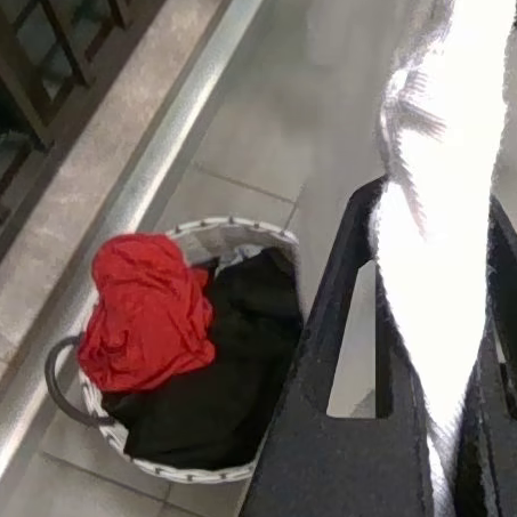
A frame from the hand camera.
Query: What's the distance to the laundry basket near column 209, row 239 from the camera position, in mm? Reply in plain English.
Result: From where the picture was taken, the laundry basket near column 209, row 239 is about 1078 millimeters away.
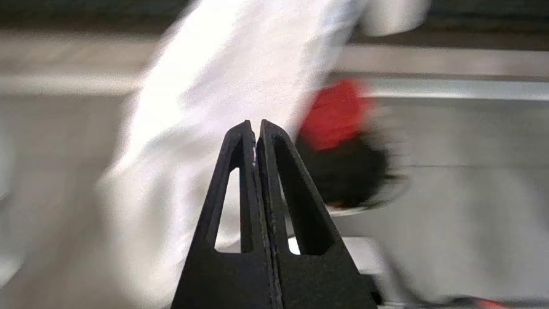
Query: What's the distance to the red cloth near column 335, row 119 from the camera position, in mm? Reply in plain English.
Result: From where the picture was taken, the red cloth near column 335, row 119 is about 1028 millimeters away.
